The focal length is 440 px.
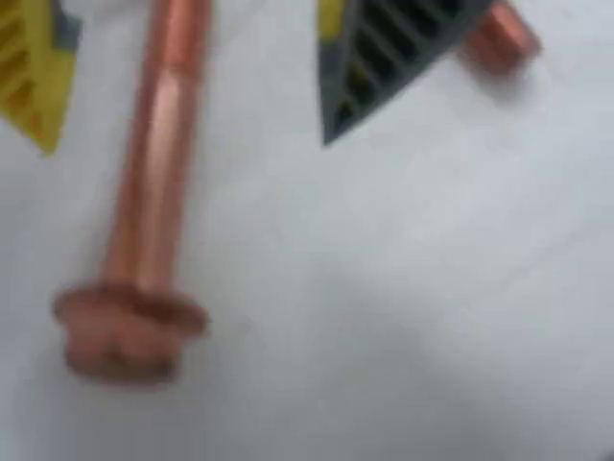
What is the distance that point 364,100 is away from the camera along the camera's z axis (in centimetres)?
8.5

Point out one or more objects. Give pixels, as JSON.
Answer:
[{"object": "copper-coloured bolt", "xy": [144, 220]}]

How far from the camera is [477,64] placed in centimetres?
12.3
